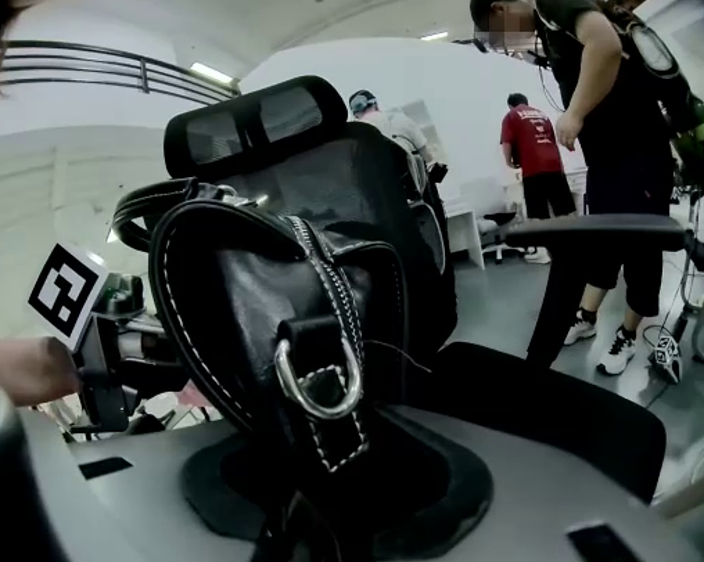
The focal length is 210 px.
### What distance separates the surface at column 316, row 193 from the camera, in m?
around 0.387 meters

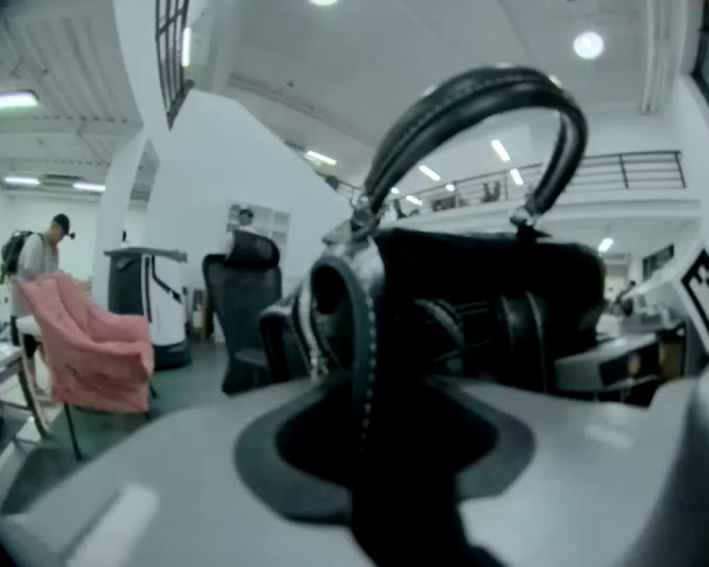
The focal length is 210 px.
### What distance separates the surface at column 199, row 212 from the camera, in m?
around 2.373 meters

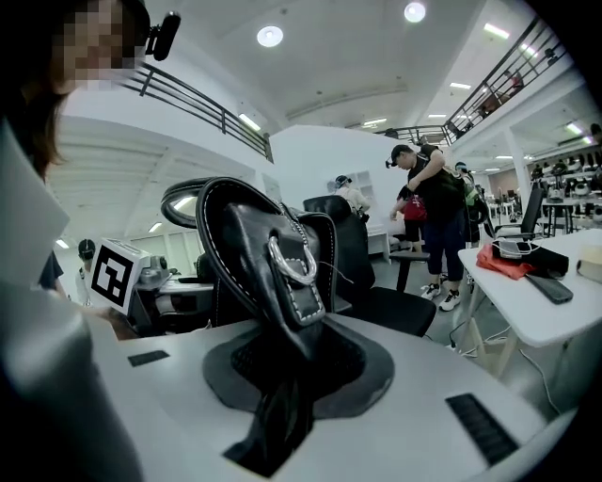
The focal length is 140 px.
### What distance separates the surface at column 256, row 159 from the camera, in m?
around 2.659 meters

